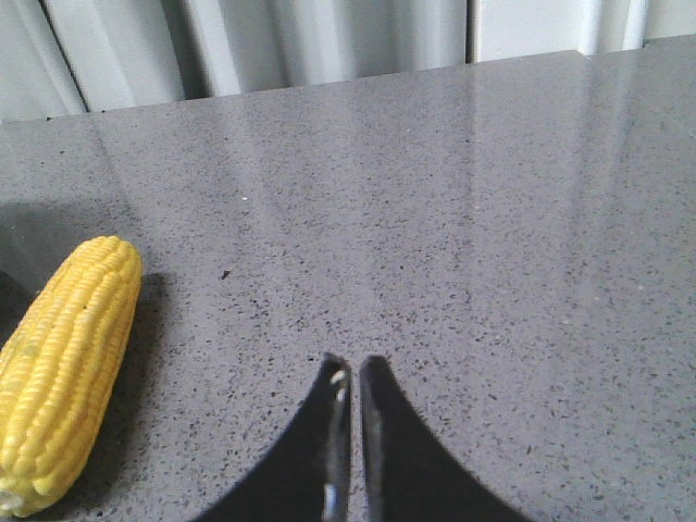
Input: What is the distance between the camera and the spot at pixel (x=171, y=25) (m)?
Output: 0.603m
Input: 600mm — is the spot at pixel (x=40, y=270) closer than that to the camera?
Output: yep
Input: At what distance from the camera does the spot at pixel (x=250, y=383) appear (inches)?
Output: 10.3in
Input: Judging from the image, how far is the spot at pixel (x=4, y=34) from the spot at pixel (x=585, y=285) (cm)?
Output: 62.0cm
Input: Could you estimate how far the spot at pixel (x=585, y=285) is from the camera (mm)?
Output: 291mm
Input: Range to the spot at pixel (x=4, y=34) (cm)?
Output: 56.9cm
